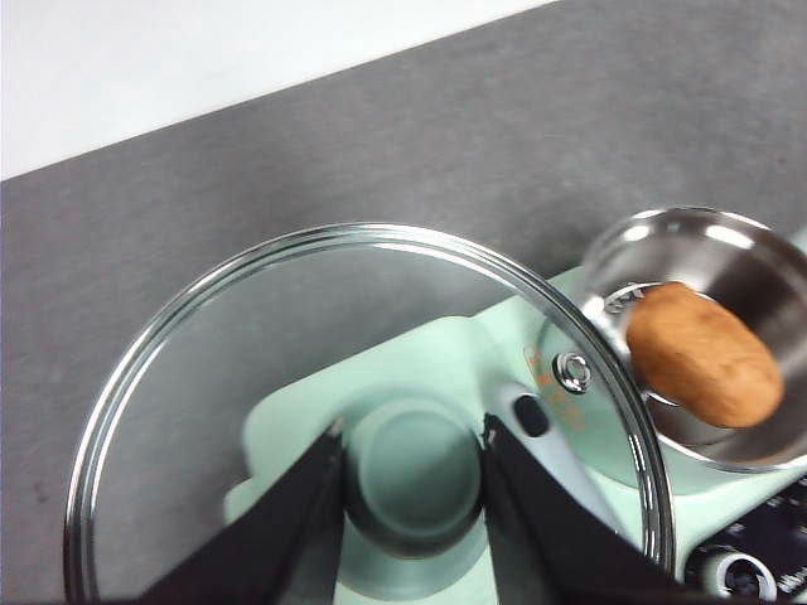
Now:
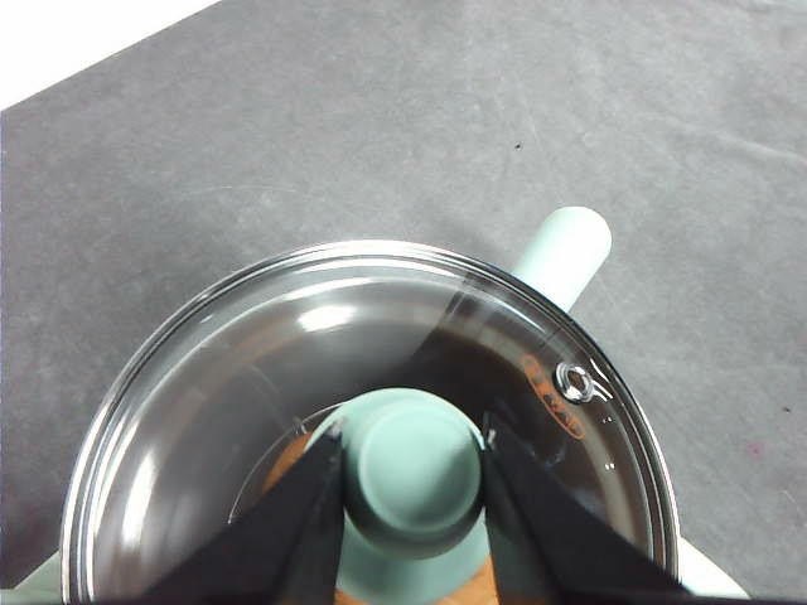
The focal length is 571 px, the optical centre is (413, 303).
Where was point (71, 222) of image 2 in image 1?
[457, 134]
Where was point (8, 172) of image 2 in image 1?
[419, 89]
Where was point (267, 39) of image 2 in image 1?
[604, 33]
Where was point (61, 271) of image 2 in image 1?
[448, 164]
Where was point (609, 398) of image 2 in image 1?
moved
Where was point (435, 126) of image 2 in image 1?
[720, 130]
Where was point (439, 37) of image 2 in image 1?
[737, 60]
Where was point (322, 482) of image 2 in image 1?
on the gripper
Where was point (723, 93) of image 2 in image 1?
out of view
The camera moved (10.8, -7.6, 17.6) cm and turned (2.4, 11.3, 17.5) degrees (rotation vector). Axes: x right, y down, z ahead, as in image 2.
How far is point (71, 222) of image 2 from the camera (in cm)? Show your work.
Same point in image 1: (457, 134)
Lens distortion: small
With the camera's turn undone = (457, 134) rotated by (-2.4, -11.3, -17.5) degrees = (296, 169)
Parallax in x = 296 - 71 = 225 px
Pixels from centre = 296 - 413 = -117 px
Depth = (focal length * move right - pixels from centre * move ahead) / parallax = (571 * 10.8 - (-117) * 17.6) / 225 = (6166.8 - (-2059.2)) / 225 = 8226 / 225 = 36.6 cm
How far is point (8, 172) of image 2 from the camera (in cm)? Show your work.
Same point in image 1: (419, 89)
Lens distortion: small
With the camera's turn undone = (419, 89) rotated by (-2.4, -11.3, -17.5) degrees = (245, 135)
Parallax in x = 245 - 8 = 237 px
Pixels from centre = 245 - 413 = -168 px
Depth = (focal length * move right - pixels from centre * move ahead) / parallax = (571 * 10.8 - (-168) * 17.6) / 237 = (6166.8 - (-2956.8)) / 237 = 9123.6 / 237 = 38.5 cm
